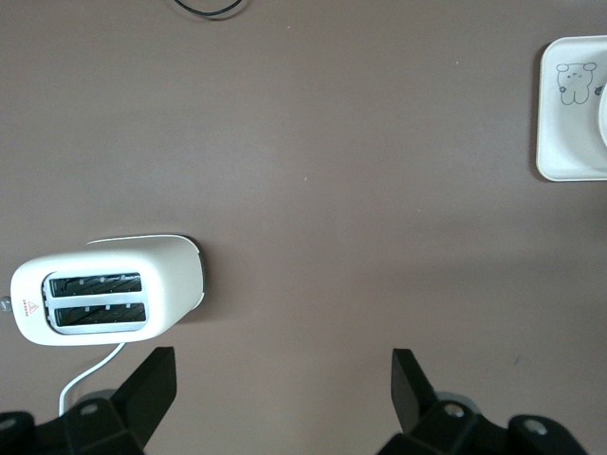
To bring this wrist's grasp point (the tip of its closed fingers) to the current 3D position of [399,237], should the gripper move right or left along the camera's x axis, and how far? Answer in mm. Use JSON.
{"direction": "right", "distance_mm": 168}

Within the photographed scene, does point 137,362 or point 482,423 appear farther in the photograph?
point 137,362

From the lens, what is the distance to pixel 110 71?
614mm

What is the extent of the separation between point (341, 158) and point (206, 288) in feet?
1.067

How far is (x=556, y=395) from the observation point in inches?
25.09

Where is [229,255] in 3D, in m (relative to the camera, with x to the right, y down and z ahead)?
(-0.133, 0.041, 0.639)

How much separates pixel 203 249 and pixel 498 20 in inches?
23.99

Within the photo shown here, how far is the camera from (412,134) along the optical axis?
0.602m

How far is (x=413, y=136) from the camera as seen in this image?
0.602 m

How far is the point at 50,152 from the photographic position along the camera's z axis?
634 mm

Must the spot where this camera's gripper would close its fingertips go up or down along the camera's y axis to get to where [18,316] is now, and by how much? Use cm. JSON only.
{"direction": "down", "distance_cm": 5.5}

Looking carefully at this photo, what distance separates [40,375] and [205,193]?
0.468 meters

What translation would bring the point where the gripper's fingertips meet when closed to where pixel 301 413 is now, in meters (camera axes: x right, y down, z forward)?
(0.001, 0.269, 0.500)

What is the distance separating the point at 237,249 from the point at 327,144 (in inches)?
9.28

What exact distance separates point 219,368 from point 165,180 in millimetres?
347

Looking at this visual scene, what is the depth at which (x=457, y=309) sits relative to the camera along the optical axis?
0.630 meters

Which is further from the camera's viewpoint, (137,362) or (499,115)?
(137,362)

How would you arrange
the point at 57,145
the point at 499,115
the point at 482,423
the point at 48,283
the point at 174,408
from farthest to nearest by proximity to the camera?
the point at 174,408, the point at 57,145, the point at 499,115, the point at 48,283, the point at 482,423

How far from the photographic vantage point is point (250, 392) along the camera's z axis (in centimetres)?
66.5

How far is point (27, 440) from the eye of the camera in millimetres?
97

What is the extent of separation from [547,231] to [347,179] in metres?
0.345

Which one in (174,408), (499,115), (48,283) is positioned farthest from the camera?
(174,408)

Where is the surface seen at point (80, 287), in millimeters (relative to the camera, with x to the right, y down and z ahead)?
(-325, 81, 523)

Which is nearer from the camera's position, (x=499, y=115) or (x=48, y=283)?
(x=48, y=283)

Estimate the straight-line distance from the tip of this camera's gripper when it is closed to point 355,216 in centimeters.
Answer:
47.4

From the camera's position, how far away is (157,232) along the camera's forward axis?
641 mm

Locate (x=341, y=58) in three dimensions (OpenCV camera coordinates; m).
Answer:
(0.057, -0.281, 0.594)
